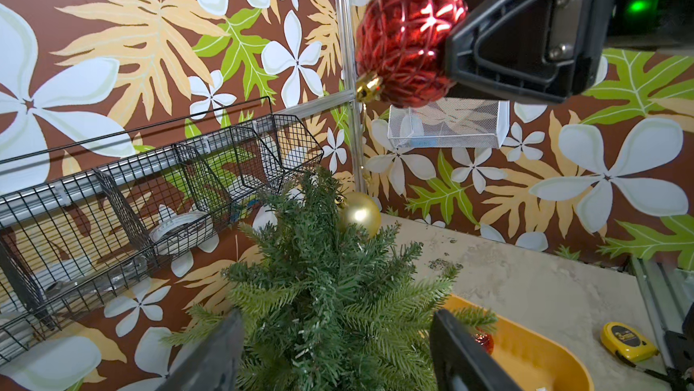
- gap fingertips the gold ornament located at (360, 212): 196 millimetres
- the faceted red ornament located at (406, 40) horizontal side vs hand: right
- jaw tips to the faceted red ornament located at (406, 40) forward along the gripper's pointing direction: 59 millimetres
